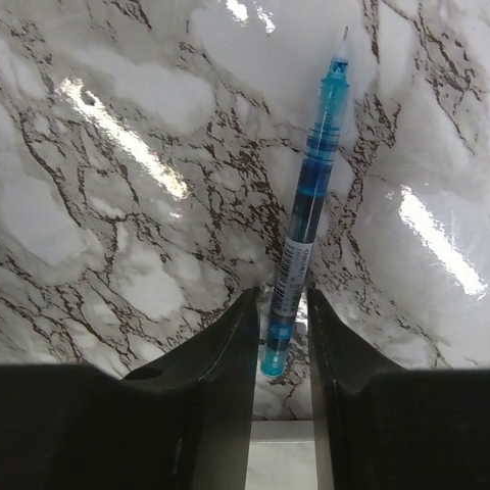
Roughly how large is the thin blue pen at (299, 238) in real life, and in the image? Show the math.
Real size ≈ 12.1 cm
Opposite edges: (268, 376), (346, 39)
Apparent size = √((346 - 268)² + (376 - 39)²) = 346 px
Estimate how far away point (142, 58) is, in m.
0.117
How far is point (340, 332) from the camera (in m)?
0.100
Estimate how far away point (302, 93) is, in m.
0.122
